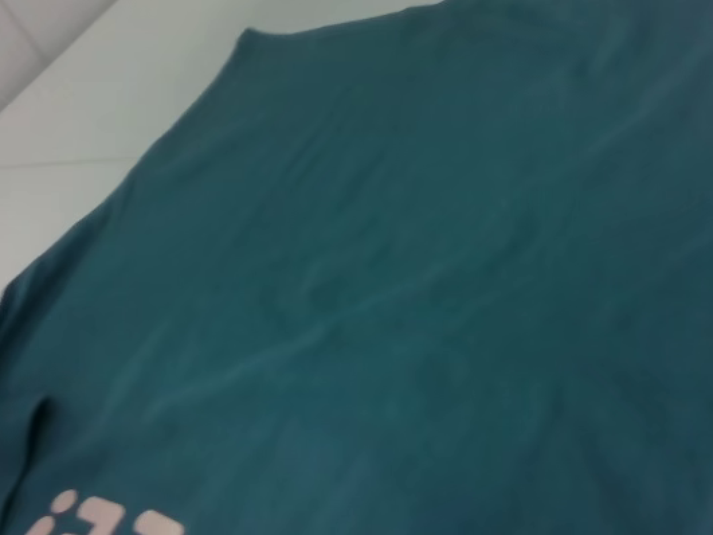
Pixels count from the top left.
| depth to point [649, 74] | 47 centimeters |
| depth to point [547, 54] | 53 centimeters |
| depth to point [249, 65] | 73 centimeters |
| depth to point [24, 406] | 48 centimeters |
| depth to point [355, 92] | 60 centimeters |
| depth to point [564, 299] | 37 centimeters |
